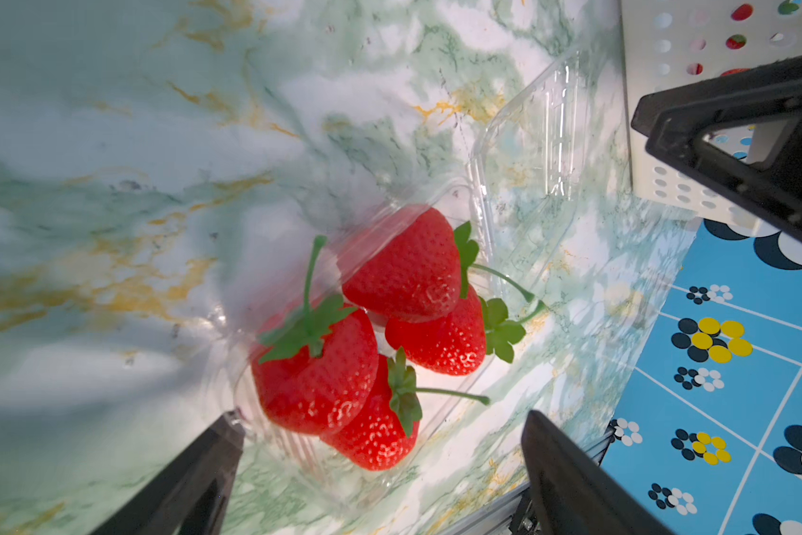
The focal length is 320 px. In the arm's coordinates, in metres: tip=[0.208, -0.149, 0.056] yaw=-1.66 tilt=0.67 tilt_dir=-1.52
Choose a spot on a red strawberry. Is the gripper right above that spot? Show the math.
Red strawberry: at (444, 344)
Where the gripper would land: (352, 401)
Error right in the image: about 0.044 m
Error up in the image: about 0.001 m
Image right, in the arm's axes = (cos(yaw), sin(yaw)) = (cos(-1.66), sin(-1.66)) = (-0.089, -0.996)
Image up, in the arm's axes = (-sin(yaw), cos(yaw)) = (0.996, -0.089)
Move = error right * image right + error up * image up = 0.044 * (-0.089, -0.996) + 0.001 * (0.996, -0.089) = (-0.003, -0.044) m
New position = tip + move = (0.208, -0.149) + (-0.003, -0.044) = (0.205, -0.193) m
Length of the move = sqrt((-0.003)^2 + (-0.044)^2) = 0.044 m
Lined up (within 0.02 m)? 0.044 >= 0.02, so no
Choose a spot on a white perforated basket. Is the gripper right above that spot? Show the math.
White perforated basket: at (679, 23)
Where the gripper would land: (352, 401)
Error right in the image: about 0.218 m
Error up in the image: about 0.123 m
Image right, in the arm's axes = (cos(yaw), sin(yaw)) = (cos(-1.66), sin(-1.66)) = (-0.089, -0.996)
Image up, in the arm's axes = (-sin(yaw), cos(yaw)) = (0.996, -0.089)
Move = error right * image right + error up * image up = 0.218 * (-0.089, -0.996) + 0.123 * (0.996, -0.089) = (0.103, -0.228) m
New position = tip + move = (0.208, -0.149) + (0.103, -0.228) = (0.311, -0.377) m
Length of the move = sqrt(0.103^2 + (-0.228)^2) = 0.250 m
Lined up (within 0.02 m)? 0.250 >= 0.02, so no
